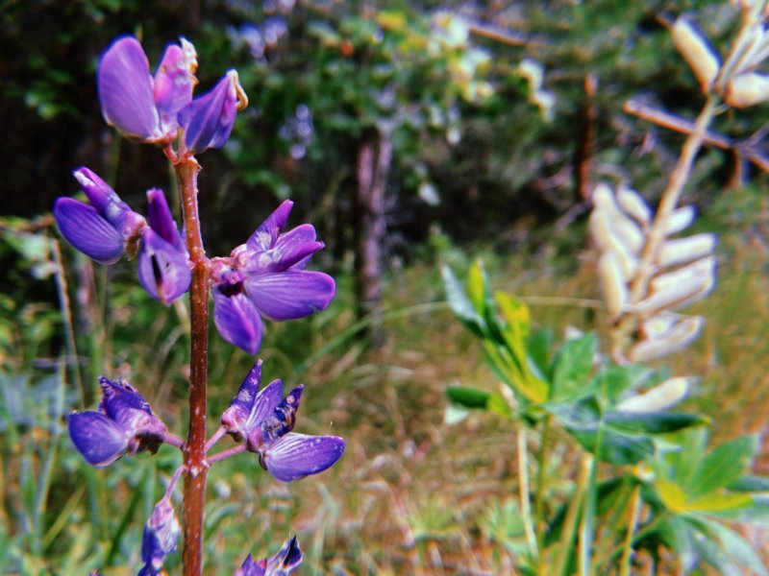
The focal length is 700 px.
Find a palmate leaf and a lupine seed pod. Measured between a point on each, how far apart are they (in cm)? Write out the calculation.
Palmate leaf: pixel (616, 428), depth ≈ 29.7 cm
Lupine seed pod: pixel (668, 341), depth ≈ 31.1 cm
Offset in the image plane ≈ 4.5 cm
Depth offset = 31.1 − 29.7 = 1.4 cm
Straight-line distance = √(offset in the image plane² + depth offset²) = √(4.5² + 1.4²) = 4.7 cm
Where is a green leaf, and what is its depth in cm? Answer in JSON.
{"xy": [653, 421], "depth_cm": 29.1}
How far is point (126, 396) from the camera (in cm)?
20.5
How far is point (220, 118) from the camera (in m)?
0.200
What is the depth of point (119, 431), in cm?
20.2
